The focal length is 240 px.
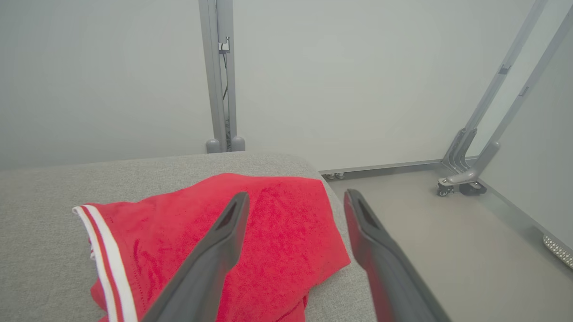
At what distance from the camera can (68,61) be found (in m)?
0.423

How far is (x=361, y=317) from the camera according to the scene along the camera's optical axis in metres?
0.226

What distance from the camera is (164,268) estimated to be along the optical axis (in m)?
0.171

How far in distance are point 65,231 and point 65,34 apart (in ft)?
1.180

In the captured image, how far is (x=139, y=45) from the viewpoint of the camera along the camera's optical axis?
432 millimetres

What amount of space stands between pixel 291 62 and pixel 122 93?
0.361 meters

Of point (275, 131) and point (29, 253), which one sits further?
point (275, 131)

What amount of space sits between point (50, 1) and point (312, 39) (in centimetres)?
45.4

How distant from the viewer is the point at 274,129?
0.627 metres

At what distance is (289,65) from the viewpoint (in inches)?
20.26

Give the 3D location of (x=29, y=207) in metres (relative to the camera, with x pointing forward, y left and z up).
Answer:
(0.266, 0.299, -0.055)

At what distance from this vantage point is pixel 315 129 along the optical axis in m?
0.649

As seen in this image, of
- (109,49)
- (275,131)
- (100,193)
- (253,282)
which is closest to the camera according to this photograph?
(253,282)

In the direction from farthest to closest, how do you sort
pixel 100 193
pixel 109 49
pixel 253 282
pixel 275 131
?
pixel 275 131 → pixel 109 49 → pixel 100 193 → pixel 253 282

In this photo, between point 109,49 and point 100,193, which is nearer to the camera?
point 100,193

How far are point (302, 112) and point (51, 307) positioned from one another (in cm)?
53.7

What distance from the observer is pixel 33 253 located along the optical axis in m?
0.224

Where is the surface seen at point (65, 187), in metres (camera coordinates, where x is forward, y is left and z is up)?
(0.296, 0.281, -0.034)

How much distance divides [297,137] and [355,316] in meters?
0.483

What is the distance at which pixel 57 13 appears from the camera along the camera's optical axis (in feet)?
1.209

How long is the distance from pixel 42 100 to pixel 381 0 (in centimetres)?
70.7

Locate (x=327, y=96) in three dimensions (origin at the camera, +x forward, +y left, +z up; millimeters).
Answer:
(585, -103, 162)
